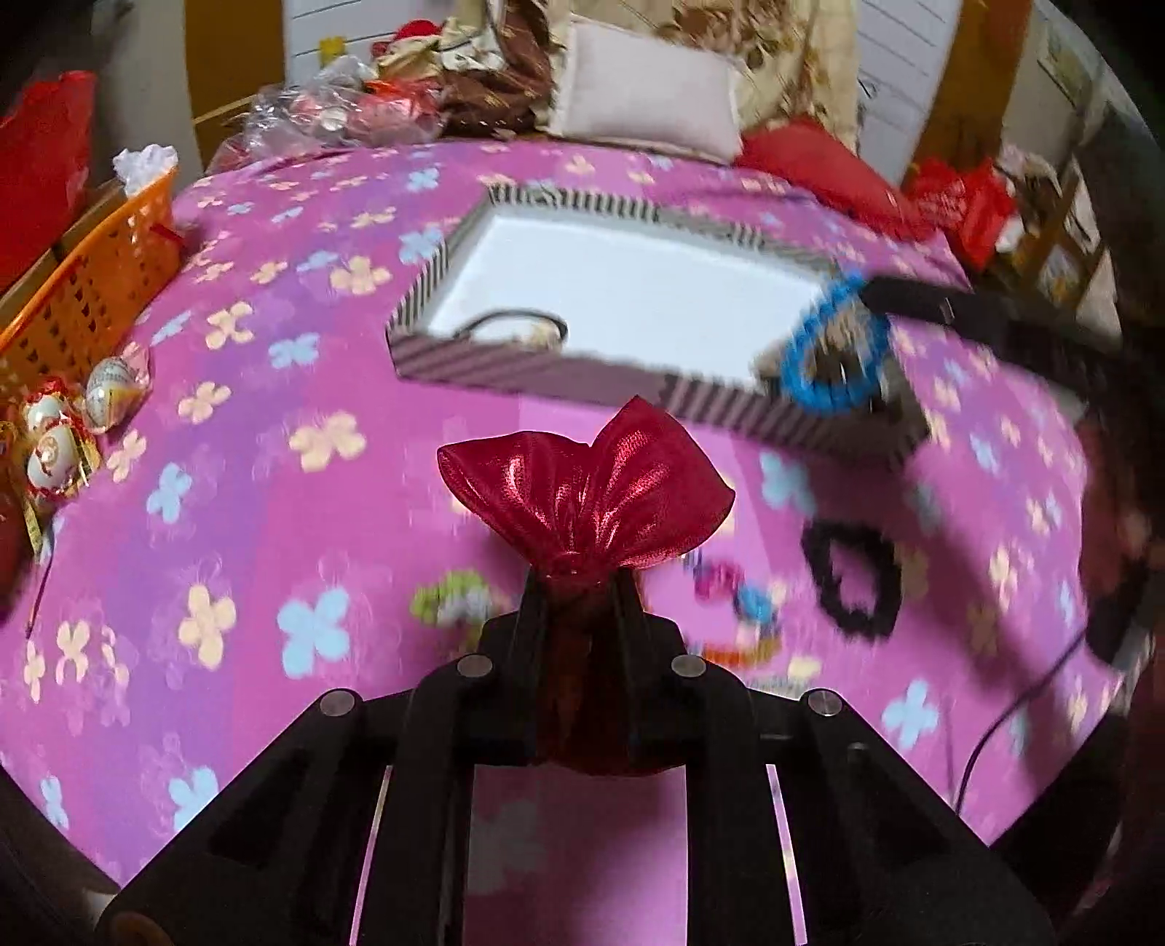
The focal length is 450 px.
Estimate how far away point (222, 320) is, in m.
0.244
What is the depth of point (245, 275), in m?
0.299
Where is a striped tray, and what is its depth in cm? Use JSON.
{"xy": [665, 303], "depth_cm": 30.5}
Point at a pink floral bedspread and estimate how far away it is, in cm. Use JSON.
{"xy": [269, 543], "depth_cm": 17.4}
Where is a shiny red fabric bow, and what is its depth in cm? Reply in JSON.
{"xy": [637, 497], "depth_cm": 12.3}
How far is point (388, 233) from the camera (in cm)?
34.0
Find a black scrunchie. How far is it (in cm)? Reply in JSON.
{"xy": [875, 625], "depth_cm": 18.2}
